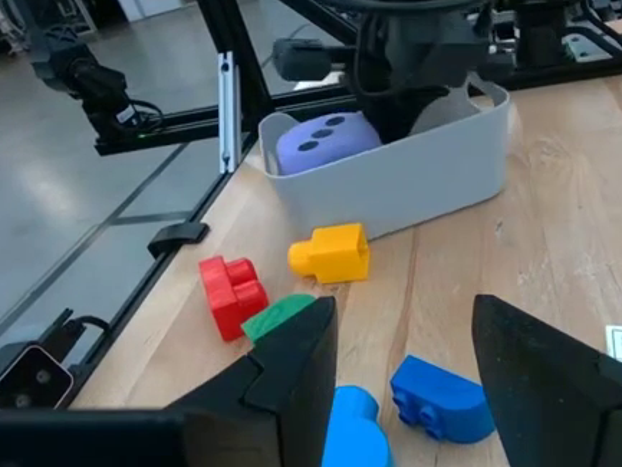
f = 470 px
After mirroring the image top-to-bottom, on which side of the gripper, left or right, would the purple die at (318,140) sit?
Left

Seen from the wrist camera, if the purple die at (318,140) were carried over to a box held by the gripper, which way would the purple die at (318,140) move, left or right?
Right

